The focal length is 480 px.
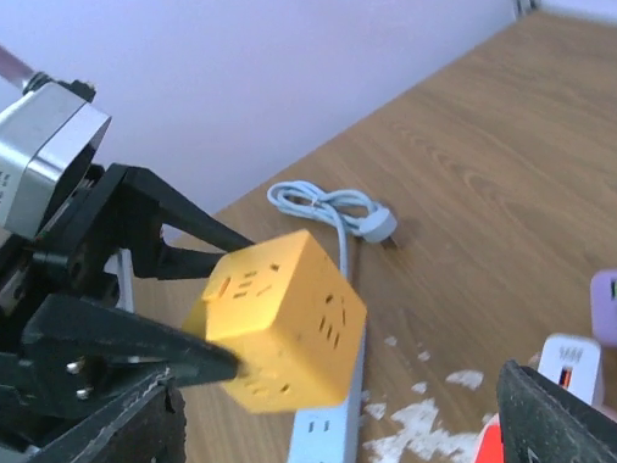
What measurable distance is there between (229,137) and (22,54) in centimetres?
25.7

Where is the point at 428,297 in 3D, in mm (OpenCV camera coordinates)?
(106, 59, 416)

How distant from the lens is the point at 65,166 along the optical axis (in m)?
0.162

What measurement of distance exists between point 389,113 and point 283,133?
158 millimetres

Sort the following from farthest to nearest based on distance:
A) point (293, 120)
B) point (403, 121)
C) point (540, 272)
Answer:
point (293, 120), point (403, 121), point (540, 272)

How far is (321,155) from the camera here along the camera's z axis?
0.663 m

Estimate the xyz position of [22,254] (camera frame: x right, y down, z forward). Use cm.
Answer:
(-11.6, 0.9, 20.0)

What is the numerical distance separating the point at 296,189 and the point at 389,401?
1.003 feet

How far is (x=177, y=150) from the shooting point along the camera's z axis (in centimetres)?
67.2

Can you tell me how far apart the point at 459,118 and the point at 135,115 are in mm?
413

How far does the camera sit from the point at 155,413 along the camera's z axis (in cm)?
8.5

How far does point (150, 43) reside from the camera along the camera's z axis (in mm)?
594

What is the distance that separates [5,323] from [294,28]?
0.551 m

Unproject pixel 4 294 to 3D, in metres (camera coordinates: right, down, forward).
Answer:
(-0.116, 0.024, 0.189)

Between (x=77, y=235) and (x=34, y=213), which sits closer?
(x=34, y=213)

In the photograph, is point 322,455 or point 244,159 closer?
point 322,455

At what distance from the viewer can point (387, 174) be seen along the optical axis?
1.857 feet

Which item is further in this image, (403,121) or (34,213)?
(403,121)

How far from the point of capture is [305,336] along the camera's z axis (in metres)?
0.199

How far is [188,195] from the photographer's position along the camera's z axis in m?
0.710

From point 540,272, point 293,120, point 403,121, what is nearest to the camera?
point 540,272

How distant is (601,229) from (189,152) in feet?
1.698

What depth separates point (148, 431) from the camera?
0.271 feet
